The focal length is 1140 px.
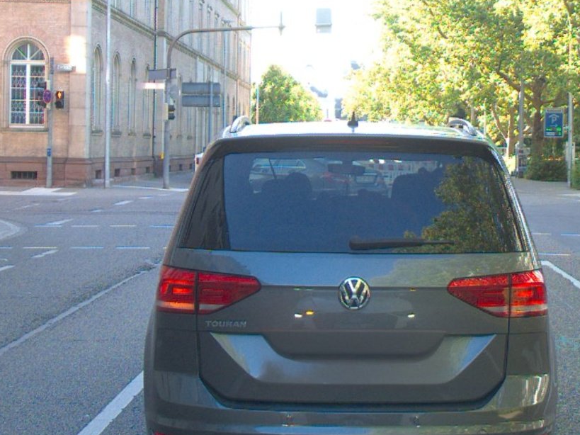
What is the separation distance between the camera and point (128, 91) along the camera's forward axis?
43606 mm

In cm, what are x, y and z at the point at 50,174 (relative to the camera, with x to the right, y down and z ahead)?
(-762, -133, 3701)

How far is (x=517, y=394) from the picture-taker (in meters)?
4.41

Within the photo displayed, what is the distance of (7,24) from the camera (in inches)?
1462

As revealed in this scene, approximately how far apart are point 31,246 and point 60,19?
812 inches

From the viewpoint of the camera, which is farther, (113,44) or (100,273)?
(113,44)

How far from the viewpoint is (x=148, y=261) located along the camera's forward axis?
51.0 ft

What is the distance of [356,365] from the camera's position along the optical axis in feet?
14.4

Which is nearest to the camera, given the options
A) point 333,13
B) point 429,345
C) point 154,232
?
point 429,345

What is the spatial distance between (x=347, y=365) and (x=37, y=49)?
1373 inches

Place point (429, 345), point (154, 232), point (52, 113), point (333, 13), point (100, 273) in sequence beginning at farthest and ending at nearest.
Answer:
point (333, 13) > point (52, 113) > point (154, 232) > point (100, 273) > point (429, 345)

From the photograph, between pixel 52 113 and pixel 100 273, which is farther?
pixel 52 113

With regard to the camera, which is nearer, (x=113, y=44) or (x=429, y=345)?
(x=429, y=345)

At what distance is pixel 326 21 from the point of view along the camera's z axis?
132 ft

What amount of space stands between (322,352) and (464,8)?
181ft

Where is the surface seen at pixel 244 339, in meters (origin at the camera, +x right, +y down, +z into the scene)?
(-0.17, 0.44, 4.46)

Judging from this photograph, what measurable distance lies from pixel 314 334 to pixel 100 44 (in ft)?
117

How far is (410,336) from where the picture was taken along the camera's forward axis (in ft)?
14.4

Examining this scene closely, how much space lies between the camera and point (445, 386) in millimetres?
4397

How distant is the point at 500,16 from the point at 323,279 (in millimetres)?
55659

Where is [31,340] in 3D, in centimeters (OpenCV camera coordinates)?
(-206, 93, 937)

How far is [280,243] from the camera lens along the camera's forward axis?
4457mm

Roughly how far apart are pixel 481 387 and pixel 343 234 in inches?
30.2
